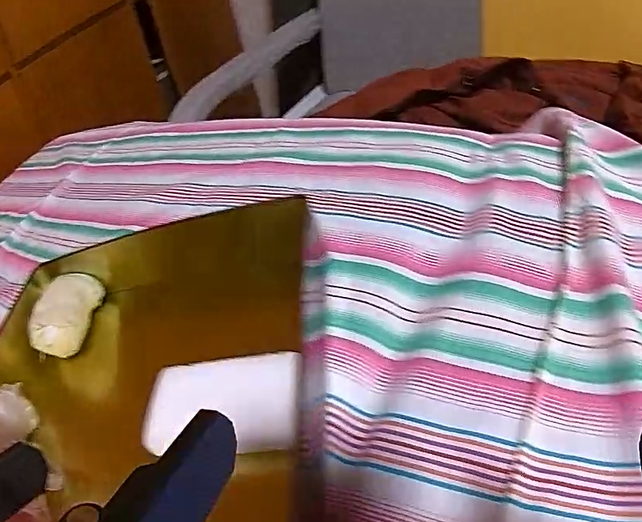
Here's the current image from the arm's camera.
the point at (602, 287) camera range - 25.8 centimetres.
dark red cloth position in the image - (598, 96)
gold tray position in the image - (233, 254)
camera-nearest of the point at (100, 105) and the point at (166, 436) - The point at (166, 436).
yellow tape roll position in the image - Yellow tape roll not visible.
